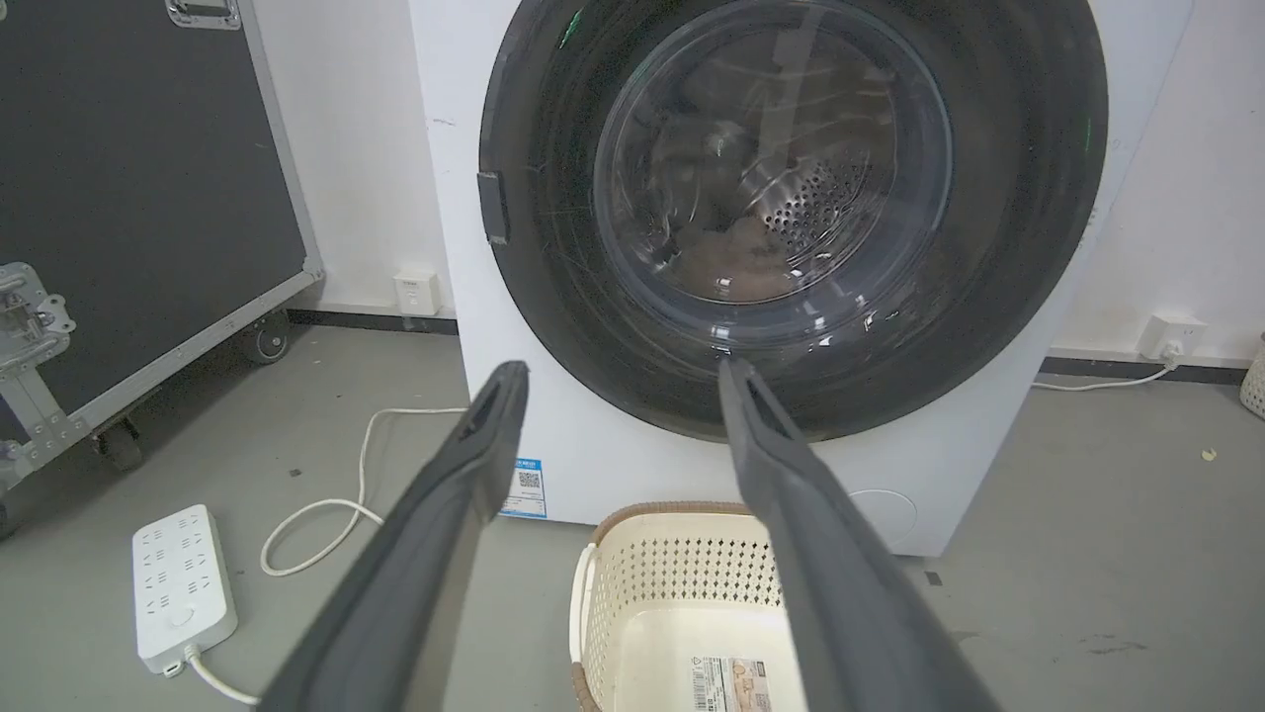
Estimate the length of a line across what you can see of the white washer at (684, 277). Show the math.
True span ≈ 60.1 cm
Edge pixels: (453, 277), (1078, 277)
Span in the image = 1078 − 453 = 625 px
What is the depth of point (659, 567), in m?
0.577
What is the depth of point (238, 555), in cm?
65.8
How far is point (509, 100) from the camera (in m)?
0.391
